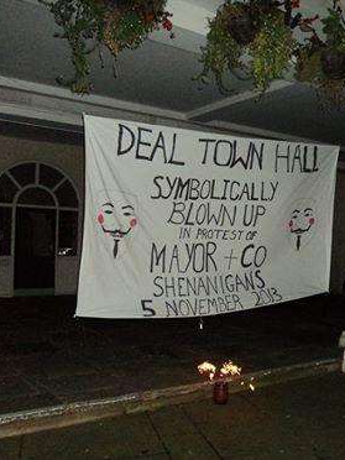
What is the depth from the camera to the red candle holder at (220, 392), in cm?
398.4
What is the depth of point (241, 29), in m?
3.689
